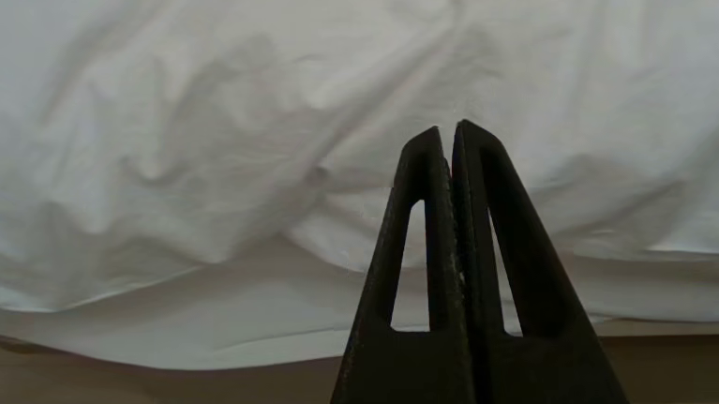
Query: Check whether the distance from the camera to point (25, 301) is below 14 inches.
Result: No.
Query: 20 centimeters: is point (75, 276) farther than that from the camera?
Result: Yes.
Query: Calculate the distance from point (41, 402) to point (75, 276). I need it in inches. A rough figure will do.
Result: About 21 inches.
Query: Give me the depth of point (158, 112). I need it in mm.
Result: About 380 millimeters.
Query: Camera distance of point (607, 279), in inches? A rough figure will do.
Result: About 18 inches.
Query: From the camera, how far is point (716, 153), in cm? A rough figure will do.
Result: About 34 centimeters.
